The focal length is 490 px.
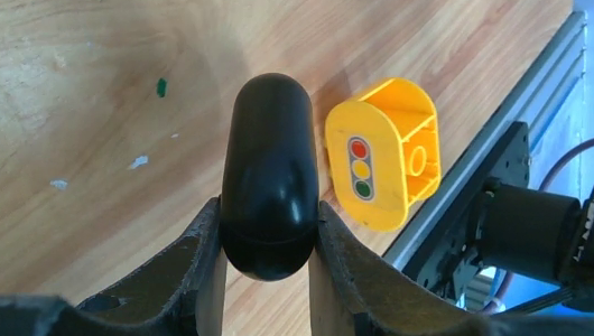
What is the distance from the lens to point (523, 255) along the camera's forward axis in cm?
33.7

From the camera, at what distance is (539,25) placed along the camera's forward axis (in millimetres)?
431

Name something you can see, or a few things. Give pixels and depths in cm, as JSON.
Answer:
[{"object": "glossy black capsule", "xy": [270, 171], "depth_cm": 11.6}]

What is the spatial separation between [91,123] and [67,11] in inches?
1.27

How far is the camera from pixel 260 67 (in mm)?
188

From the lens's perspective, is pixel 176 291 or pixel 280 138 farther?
pixel 280 138

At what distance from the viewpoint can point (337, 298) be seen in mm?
84

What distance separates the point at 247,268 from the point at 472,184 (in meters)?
0.285

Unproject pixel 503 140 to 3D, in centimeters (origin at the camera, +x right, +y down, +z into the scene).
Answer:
(16.7, -2.3, 39.9)

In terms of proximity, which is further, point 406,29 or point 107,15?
point 406,29

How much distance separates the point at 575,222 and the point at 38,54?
1.077 feet

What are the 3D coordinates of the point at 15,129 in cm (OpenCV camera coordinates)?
(-7.5, -1.0, 12.5)

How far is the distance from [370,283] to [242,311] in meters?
0.128

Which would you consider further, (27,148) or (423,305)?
(27,148)

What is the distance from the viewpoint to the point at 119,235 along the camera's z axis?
0.506 feet

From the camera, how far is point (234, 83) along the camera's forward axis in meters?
0.179

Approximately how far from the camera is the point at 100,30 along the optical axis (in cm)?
13.7

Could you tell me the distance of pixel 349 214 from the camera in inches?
9.15
